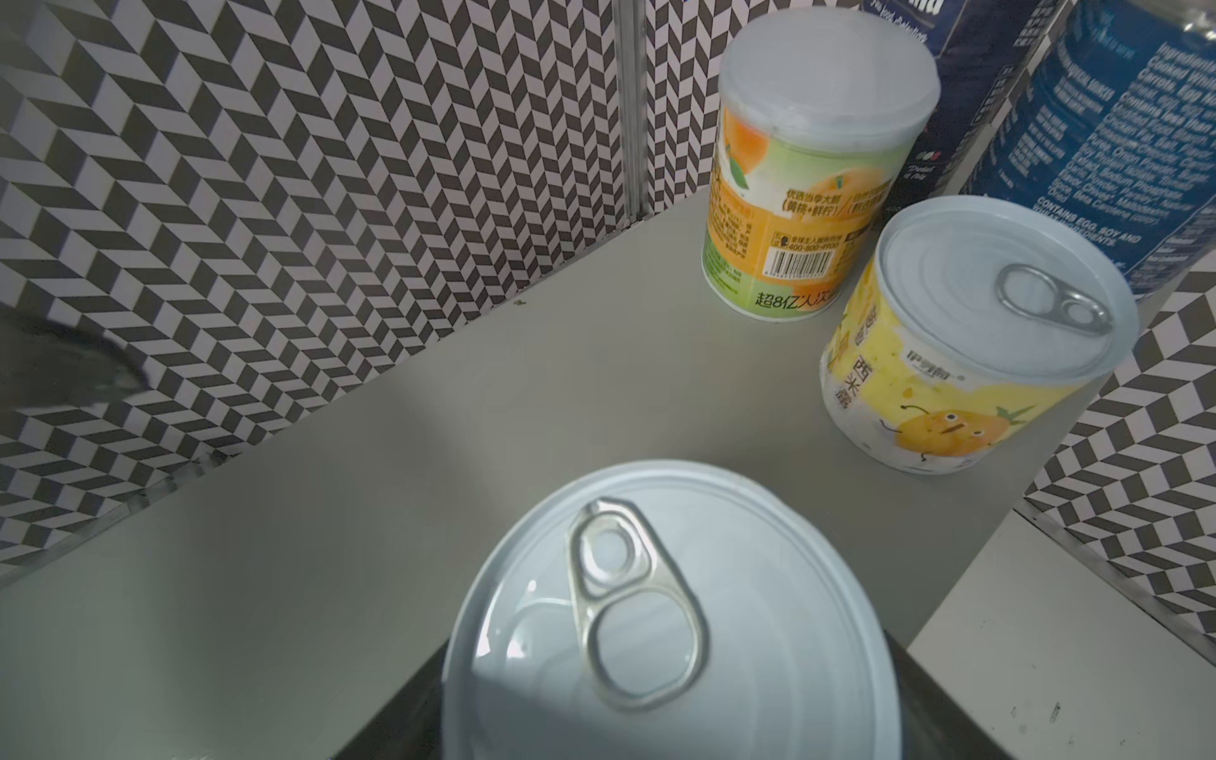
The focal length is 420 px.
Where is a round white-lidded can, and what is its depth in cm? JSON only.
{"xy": [669, 624], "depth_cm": 7.3}
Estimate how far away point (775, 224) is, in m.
0.166
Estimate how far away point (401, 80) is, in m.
0.460
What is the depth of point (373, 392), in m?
0.187
